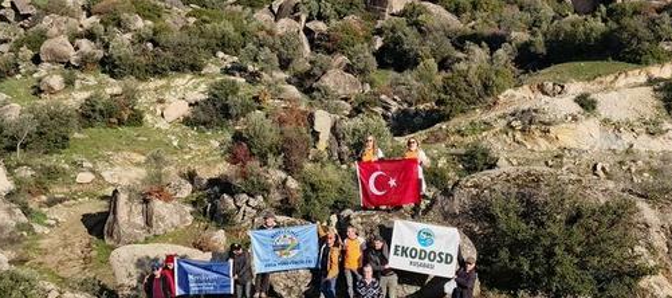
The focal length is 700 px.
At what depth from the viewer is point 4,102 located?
38.1 metres

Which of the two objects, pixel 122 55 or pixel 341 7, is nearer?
pixel 122 55

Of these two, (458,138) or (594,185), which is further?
(458,138)

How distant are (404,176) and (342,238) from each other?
2205 millimetres

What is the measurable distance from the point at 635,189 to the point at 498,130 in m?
11.9

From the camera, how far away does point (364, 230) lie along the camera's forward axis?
16361 mm

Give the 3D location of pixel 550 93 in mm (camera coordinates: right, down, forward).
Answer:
(11724, -3027, 37707)

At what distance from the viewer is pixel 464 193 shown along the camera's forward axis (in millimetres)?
16927

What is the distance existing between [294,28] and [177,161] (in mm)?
22763

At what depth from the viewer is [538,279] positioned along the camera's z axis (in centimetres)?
1514

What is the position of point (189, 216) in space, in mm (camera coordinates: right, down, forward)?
(-5152, 2414, 24961)

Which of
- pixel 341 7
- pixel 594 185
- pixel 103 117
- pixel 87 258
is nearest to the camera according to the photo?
pixel 594 185

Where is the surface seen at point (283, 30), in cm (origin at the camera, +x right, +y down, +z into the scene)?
(-385, -883, 5284)

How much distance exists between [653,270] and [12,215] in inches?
824

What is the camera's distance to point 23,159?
31.5 meters

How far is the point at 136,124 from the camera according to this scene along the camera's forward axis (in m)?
37.4

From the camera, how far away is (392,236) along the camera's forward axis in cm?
1468

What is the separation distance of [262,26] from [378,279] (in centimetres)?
4132

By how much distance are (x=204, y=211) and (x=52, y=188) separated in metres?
7.80

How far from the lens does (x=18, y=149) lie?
1274 inches

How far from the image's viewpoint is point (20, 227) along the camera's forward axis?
24.9 m

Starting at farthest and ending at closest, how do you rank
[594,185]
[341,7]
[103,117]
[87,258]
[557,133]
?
1. [341,7]
2. [103,117]
3. [557,133]
4. [87,258]
5. [594,185]

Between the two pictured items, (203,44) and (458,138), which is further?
(203,44)
